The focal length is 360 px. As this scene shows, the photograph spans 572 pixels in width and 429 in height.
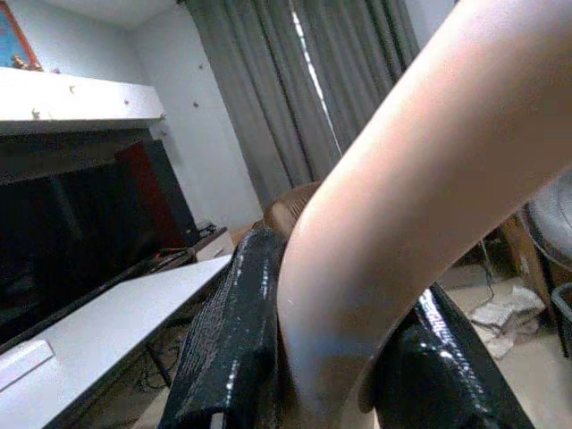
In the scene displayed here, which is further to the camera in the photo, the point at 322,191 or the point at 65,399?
the point at 65,399

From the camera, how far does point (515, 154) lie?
6.6 cm

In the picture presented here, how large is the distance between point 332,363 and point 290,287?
15mm

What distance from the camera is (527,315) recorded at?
1.275 meters

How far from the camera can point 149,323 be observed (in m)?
0.994

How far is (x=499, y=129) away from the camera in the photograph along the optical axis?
0.213 feet

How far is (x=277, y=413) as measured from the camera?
0.184 ft

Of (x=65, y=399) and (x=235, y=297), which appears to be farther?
(x=65, y=399)

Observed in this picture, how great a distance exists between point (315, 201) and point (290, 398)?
0.034m

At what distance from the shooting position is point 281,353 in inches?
2.43

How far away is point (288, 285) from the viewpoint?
2.46 inches

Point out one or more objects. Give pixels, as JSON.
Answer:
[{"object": "blurred grip", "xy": [412, 187]}]

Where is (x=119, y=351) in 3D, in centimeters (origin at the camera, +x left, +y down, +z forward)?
(40.4, 34.5, 88.7)

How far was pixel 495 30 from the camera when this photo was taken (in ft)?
0.204

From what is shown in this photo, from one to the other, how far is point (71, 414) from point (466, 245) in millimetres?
894

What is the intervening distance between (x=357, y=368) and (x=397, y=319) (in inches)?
0.45

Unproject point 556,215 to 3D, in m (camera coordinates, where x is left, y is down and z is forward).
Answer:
(-0.612, 0.012, 0.815)
